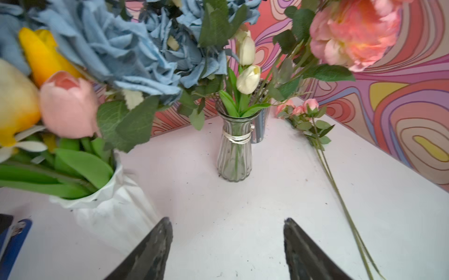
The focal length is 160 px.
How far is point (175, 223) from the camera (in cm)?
36.6
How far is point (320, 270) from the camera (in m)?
0.06
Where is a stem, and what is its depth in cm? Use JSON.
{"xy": [63, 178], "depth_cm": 14.2}
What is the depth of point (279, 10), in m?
0.57
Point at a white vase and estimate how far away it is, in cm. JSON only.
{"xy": [117, 214], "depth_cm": 17.9}
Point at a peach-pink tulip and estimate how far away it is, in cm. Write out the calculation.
Location: (67, 97)
Endpoints: (67, 137), (69, 74)
Size in pixels = sqrt((69 - 67)**2 + (137 - 74)**2) = 63 px
Real size ~ 4.2 cm
Depth = focal length * real size / size in pixels = 160 * 4.2 / 63 = 10.7 cm
